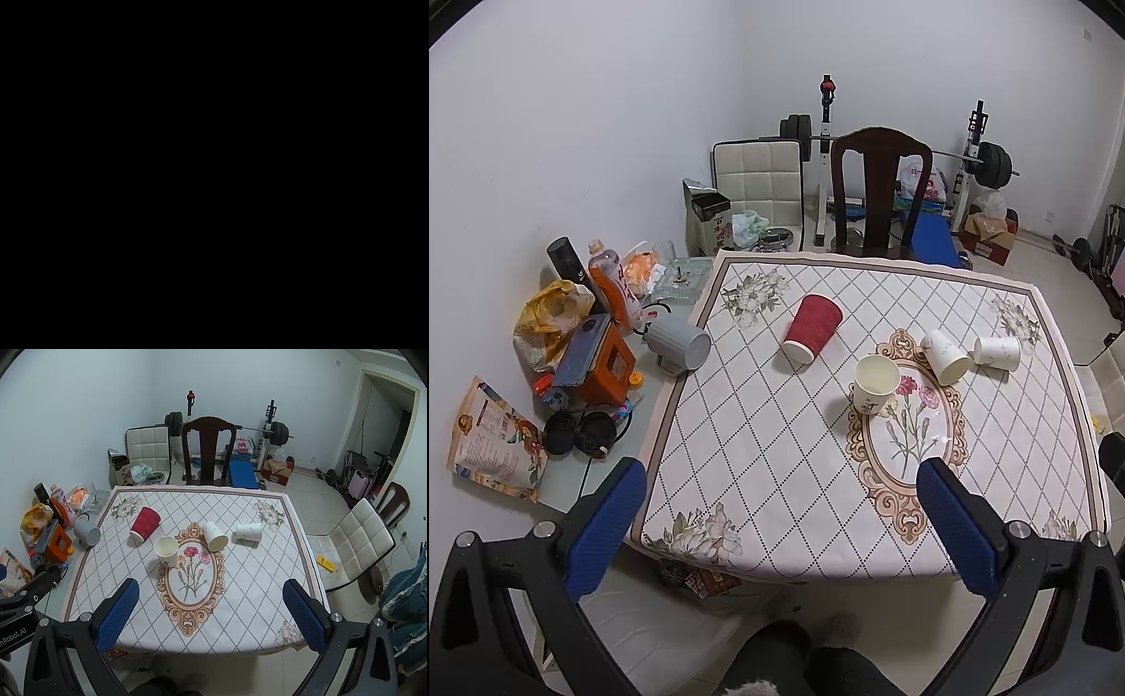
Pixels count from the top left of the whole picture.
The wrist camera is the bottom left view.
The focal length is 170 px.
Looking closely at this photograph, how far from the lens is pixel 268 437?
191.6cm

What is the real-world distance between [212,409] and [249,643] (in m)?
2.337

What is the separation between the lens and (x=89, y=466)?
82.7cm

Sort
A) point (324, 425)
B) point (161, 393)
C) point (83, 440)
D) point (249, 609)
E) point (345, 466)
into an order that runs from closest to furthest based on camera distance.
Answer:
point (249, 609), point (83, 440), point (161, 393), point (324, 425), point (345, 466)

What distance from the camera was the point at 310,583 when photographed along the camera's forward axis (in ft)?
1.653

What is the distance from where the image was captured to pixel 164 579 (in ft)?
1.600

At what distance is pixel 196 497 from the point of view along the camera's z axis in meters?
0.754

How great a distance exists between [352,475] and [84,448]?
329.0 cm

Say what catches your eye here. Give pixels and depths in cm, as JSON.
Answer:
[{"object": "cream cup", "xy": [166, 550], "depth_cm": 49.5}, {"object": "table", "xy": [268, 564], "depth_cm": 55.0}, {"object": "dark wooden chair", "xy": [207, 452], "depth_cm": 126.6}, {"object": "red ribbed cup", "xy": [145, 523], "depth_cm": 55.6}, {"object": "white cup", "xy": [215, 536], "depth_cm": 53.6}]

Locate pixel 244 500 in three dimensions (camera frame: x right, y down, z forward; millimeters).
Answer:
(142, -99, 768)

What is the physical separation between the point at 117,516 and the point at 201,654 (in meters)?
0.605

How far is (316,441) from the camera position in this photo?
2166 mm

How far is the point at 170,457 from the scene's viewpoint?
4.575 ft

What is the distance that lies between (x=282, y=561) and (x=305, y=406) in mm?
2384

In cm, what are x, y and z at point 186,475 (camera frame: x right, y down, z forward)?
(-22.0, -38.7, 138.9)

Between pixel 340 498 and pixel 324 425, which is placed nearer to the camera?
pixel 324 425

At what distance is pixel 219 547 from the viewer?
564 mm
